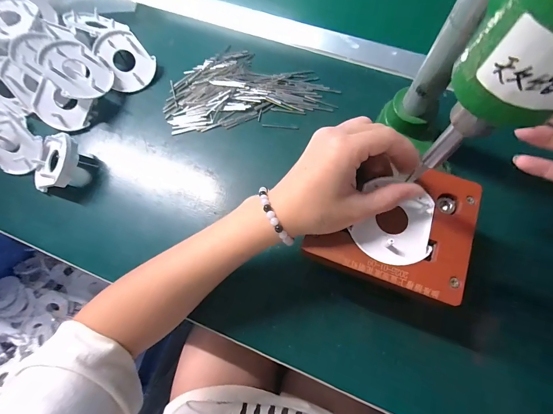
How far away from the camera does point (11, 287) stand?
64.1 cm

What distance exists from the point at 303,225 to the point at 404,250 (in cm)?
8.2

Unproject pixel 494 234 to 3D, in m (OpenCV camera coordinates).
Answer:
(0.206, 0.026, 0.272)

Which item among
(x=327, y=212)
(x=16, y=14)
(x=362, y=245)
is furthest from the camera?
(x=16, y=14)

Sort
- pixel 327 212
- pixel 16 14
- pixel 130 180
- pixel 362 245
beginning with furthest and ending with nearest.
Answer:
1. pixel 16 14
2. pixel 130 180
3. pixel 362 245
4. pixel 327 212

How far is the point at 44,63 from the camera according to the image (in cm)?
30.9

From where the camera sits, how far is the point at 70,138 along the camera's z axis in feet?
1.00

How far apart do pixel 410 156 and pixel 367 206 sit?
0.150 feet

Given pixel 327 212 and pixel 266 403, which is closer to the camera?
pixel 327 212

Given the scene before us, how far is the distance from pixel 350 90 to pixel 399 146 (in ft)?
0.58

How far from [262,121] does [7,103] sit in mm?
314

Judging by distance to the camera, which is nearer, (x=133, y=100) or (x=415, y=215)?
(x=415, y=215)

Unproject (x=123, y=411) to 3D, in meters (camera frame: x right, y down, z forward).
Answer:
(-0.119, 0.159, 0.224)

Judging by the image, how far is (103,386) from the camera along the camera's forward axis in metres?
0.21

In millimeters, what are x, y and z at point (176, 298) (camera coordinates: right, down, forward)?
(-78, 71, 225)

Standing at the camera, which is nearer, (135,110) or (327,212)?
(327,212)

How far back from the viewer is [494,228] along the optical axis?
0.27 m

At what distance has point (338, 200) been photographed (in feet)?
0.64

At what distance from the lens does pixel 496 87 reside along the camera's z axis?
102 millimetres

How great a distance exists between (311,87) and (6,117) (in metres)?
0.34

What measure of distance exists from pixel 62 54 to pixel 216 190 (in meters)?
0.23

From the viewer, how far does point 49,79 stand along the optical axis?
32.7 centimetres

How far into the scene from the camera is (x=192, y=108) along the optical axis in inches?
13.79
